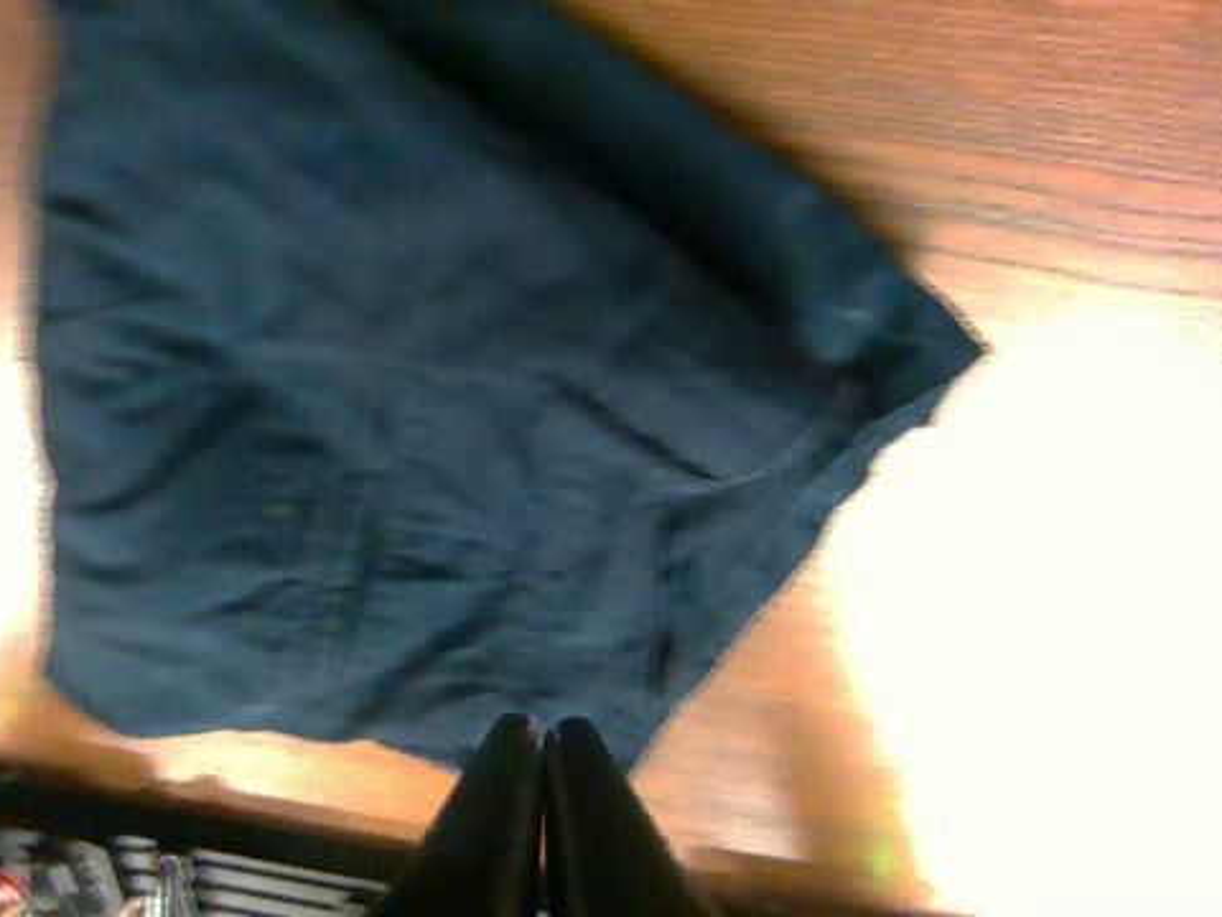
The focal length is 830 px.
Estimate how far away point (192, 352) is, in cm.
25.1
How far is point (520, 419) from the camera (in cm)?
24.6
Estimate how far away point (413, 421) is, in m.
0.254
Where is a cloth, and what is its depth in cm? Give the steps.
Position in the image: (492, 357)
Edge pixels: (38, 375), (939, 388)
Span in the image = √((939 − 38)² + (388 − 375)²) = 901 px
Actual span ≈ 27.5 cm
Depth = focal length × actual span ÷ span in the image = 830 × 27.5 ÷ 901 = 25.3 cm
